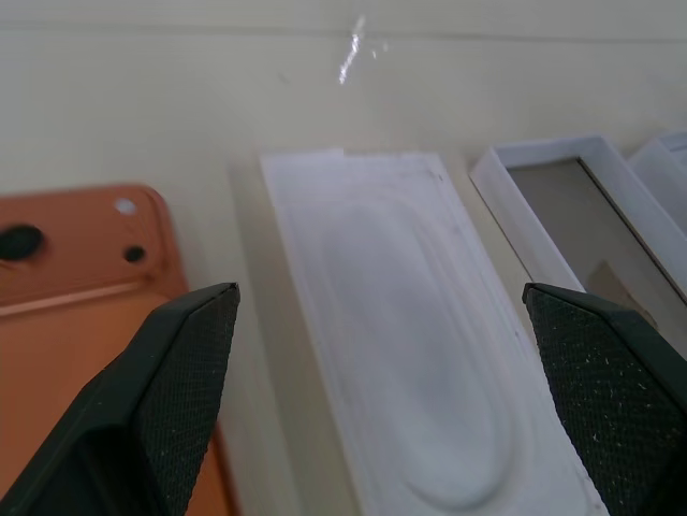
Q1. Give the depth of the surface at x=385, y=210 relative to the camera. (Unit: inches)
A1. approx. 8.1 in

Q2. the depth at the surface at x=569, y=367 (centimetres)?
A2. approx. 8.2 cm

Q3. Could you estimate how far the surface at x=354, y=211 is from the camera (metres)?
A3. approx. 0.199 m

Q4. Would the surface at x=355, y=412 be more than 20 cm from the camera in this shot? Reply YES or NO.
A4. NO

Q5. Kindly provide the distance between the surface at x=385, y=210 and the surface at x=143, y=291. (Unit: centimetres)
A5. approx. 11.5 cm

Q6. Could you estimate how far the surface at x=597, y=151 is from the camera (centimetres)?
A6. approx. 26.3 cm

